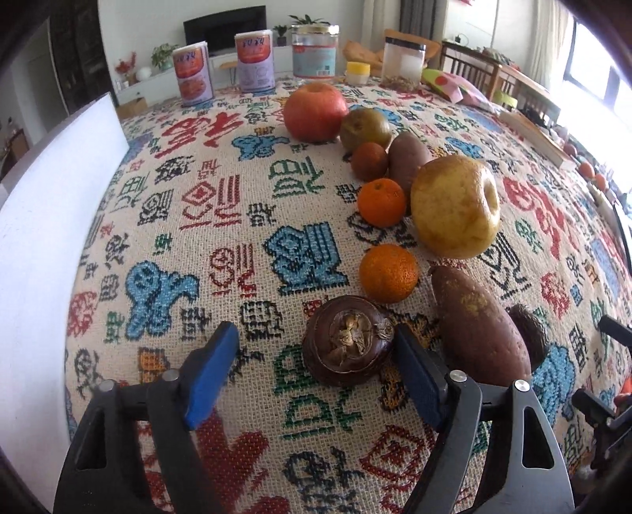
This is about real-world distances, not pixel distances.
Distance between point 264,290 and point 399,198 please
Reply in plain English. It comes to 3.9 inches.
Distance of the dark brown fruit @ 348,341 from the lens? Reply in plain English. Looks like 3.7 inches.
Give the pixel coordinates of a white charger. The camera can't see the white charger from here.
